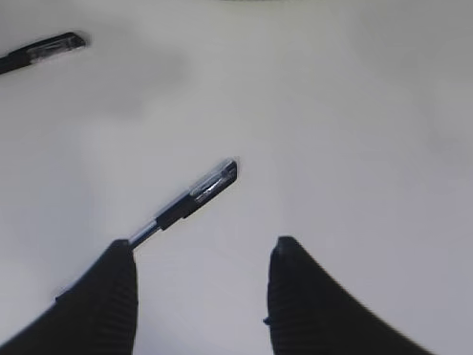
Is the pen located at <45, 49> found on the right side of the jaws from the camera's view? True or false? False
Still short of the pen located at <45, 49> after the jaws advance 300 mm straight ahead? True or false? False
